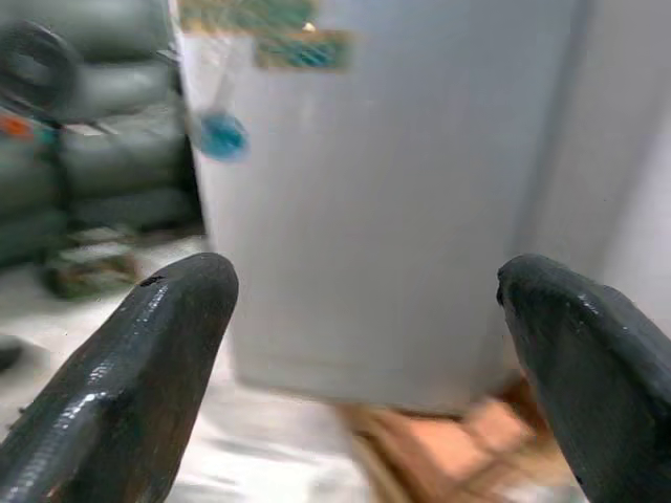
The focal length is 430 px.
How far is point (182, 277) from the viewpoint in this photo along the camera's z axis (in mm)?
81

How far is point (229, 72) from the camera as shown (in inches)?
19.99

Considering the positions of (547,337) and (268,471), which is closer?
(547,337)

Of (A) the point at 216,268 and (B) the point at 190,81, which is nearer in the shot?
(A) the point at 216,268

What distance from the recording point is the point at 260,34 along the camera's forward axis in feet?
1.574

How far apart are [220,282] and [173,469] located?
0.125 ft

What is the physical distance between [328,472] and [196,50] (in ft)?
2.643

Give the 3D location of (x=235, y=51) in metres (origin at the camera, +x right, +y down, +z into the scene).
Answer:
(-0.116, -0.228, 0.494)

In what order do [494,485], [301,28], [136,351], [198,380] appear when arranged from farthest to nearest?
1. [494,485]
2. [301,28]
3. [198,380]
4. [136,351]

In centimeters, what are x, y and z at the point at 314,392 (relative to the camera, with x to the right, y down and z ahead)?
(-4.0, 27.2, 79.7)

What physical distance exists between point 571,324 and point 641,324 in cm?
1.0

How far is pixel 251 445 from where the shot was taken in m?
0.922

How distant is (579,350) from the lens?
0.072 metres

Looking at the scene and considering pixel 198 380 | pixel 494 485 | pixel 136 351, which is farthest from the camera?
pixel 494 485

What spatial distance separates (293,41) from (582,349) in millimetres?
487

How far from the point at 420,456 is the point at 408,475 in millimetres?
70

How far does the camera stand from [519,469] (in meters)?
0.826

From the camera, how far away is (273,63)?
19.44 inches

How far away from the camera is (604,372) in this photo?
0.067m

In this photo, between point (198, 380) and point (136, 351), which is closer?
point (136, 351)

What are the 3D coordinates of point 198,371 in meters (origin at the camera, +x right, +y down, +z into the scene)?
(-0.027, 0.024, 0.083)

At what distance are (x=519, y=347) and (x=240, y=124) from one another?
0.505 m

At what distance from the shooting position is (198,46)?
19.69 inches
